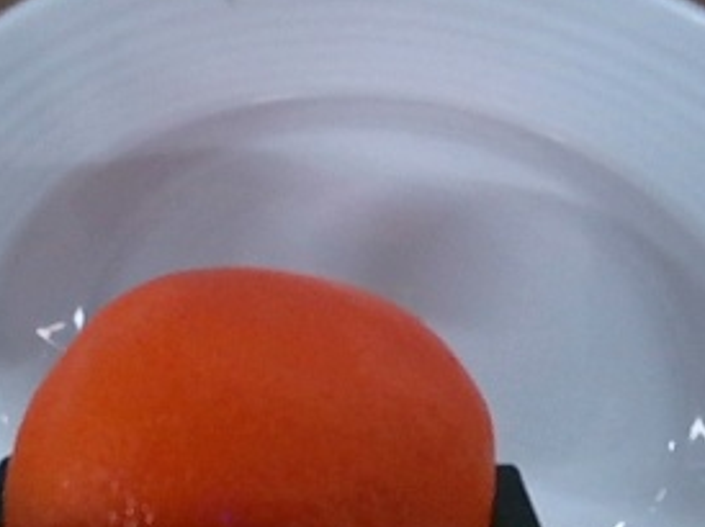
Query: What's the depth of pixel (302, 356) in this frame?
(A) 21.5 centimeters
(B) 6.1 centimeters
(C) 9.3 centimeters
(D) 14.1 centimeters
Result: (D) 14.1 centimeters
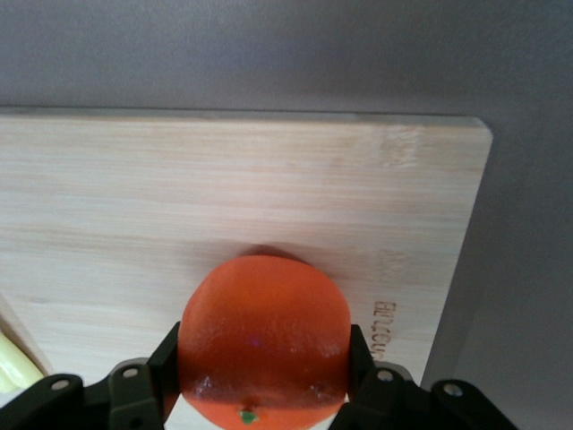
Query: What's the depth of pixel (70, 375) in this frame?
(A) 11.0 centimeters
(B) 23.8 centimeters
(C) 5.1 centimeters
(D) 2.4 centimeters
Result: (A) 11.0 centimeters
